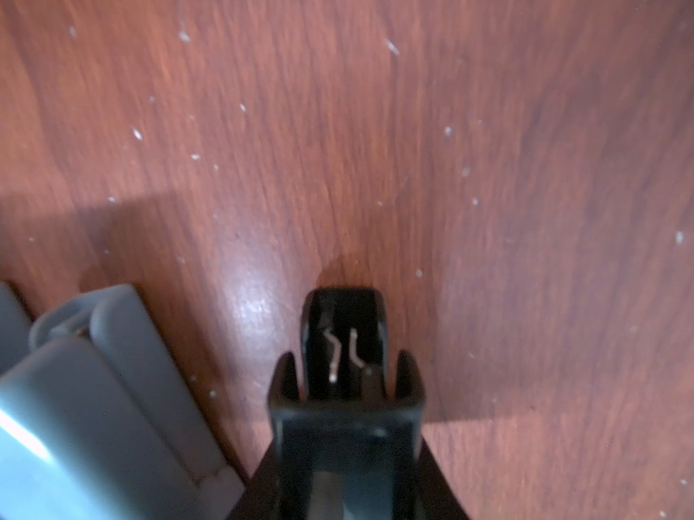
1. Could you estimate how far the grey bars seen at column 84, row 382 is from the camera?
6.1 centimetres, roughly.
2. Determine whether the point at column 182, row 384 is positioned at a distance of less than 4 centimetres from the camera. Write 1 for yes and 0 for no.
0
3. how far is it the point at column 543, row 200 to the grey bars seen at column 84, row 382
~11.0 centimetres
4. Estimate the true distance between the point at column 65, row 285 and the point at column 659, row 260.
Straight line: 16.1 centimetres.
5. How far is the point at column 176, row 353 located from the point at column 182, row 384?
It comes to 0.9 centimetres.
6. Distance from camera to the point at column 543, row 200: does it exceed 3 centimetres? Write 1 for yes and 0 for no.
1
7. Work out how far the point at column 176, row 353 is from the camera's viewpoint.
8.8 centimetres from the camera.
